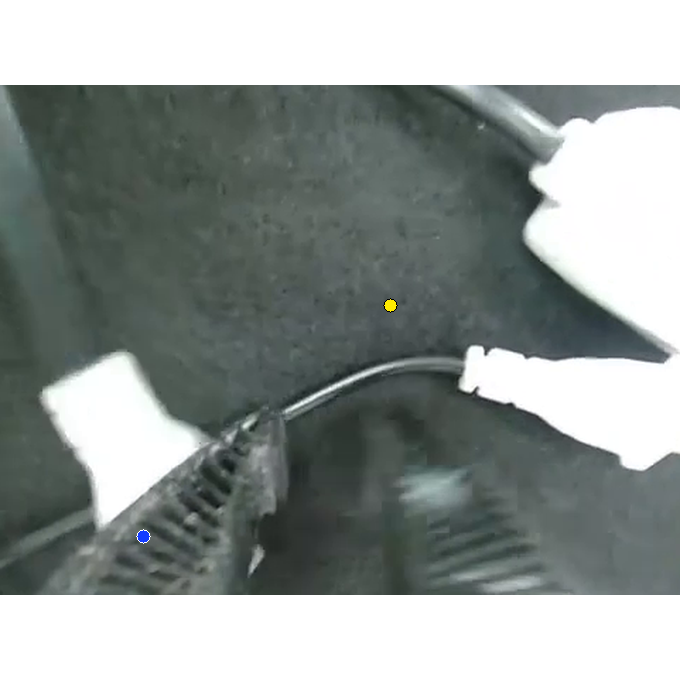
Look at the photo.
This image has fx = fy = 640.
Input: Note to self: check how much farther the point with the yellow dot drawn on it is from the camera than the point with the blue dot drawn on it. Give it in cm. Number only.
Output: 2.7
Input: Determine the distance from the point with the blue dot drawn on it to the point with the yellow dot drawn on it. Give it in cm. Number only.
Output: 5.8
